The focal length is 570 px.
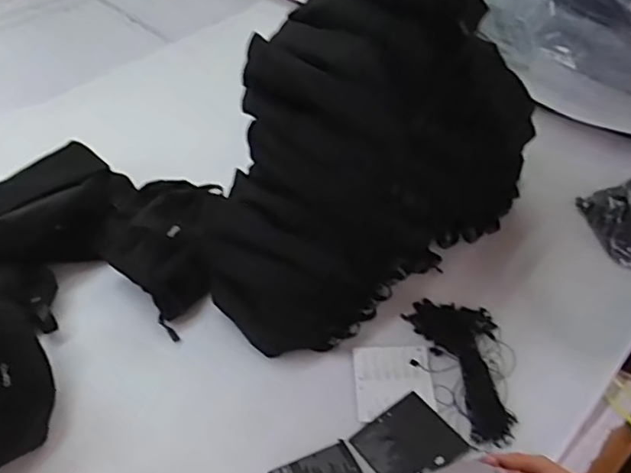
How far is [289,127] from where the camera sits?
0.60 m

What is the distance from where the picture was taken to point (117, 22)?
56.21 inches

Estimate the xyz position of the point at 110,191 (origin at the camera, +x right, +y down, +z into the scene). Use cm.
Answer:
(-30.3, -6.6, 83.6)

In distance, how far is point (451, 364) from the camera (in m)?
0.68

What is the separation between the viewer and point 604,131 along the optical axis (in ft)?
3.10

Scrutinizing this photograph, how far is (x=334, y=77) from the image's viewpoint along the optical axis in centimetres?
56.3

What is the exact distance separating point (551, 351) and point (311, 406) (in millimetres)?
301

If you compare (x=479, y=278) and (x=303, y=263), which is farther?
(x=479, y=278)

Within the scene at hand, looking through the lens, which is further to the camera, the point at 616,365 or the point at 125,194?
the point at 125,194

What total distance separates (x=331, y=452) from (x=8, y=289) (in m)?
0.44

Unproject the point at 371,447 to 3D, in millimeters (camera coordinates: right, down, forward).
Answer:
(61, 230, 606)

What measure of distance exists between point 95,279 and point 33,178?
21.6cm

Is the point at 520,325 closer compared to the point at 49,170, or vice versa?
the point at 520,325

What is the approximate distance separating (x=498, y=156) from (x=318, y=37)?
310 mm

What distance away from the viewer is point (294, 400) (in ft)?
2.15

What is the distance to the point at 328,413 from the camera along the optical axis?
64.2cm

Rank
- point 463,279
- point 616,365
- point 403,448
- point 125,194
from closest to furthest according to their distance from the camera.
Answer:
point 403,448 → point 616,365 → point 463,279 → point 125,194

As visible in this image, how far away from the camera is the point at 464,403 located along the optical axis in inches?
25.12

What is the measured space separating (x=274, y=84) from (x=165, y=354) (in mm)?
352

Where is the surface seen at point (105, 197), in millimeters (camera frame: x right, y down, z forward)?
(-303, -56, 820)

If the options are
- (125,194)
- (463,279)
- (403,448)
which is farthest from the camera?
(125,194)

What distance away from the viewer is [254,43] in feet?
1.98

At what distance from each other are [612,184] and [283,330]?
56.8cm
